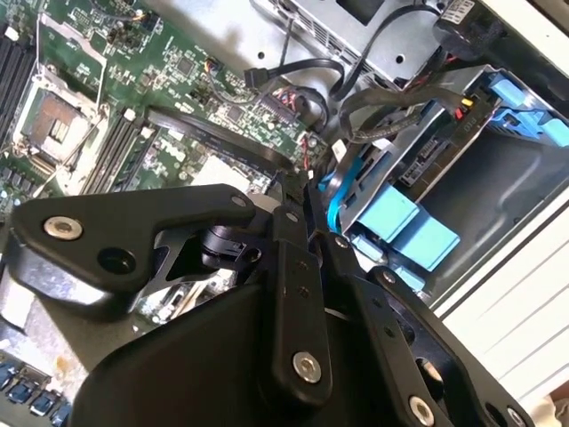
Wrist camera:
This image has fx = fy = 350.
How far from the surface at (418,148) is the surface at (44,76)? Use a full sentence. The surface at (418,148) lies at a distance from the surface at (44,76) of about 329 mm.
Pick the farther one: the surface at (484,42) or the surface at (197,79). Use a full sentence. Of the surface at (484,42) and the surface at (197,79), the more remote from the camera is the surface at (197,79).
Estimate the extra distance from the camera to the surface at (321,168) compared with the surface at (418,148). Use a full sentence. The depth of the surface at (321,168) exceeds that of the surface at (418,148) by 111 mm.
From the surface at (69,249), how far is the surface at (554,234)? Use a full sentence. Taking depth into account, the surface at (69,249) and the surface at (554,234) are 418 mm apart.
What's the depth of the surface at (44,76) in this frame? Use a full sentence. The camera is separated from the surface at (44,76) by 317 mm.
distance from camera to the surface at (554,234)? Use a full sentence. From where the picture was taken, the surface at (554,234) is about 346 mm away.
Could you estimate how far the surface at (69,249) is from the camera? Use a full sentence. From the look of it, the surface at (69,249) is 64 mm from the camera.
